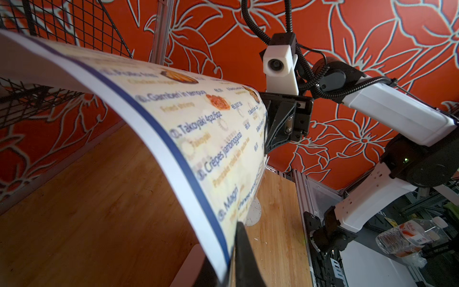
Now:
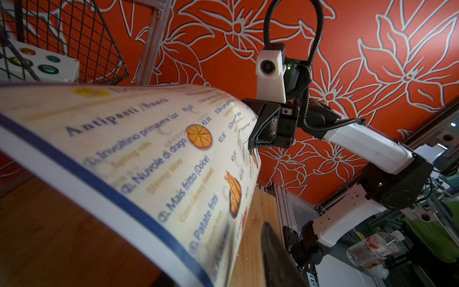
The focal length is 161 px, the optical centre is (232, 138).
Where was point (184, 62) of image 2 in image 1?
[194, 48]
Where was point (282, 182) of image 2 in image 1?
[302, 167]
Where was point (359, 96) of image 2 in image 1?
[392, 66]
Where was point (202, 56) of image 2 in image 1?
[212, 39]
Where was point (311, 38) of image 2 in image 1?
[331, 3]
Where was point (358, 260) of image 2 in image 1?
[390, 247]
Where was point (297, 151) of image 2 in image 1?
[318, 134]
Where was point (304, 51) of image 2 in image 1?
[323, 19]
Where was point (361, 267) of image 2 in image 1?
[393, 254]
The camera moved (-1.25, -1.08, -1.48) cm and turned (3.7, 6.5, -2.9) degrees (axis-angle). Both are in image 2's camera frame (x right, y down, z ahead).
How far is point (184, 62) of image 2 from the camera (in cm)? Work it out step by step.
Same point in image 1: (194, 48)
Lens distortion: small, but non-square pixels can throw off triangulation
Estimated depth ≈ 60.4 cm
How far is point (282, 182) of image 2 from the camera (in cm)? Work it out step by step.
Same point in image 1: (302, 167)
Lens distortion: small
With the camera's turn undone = (302, 167) rotated by (-3.7, -6.5, 2.9) degrees = (280, 179)
Shift in y = 179 − 182 = -3 px, too small to triangulate
Estimated depth ≈ 82.6 cm
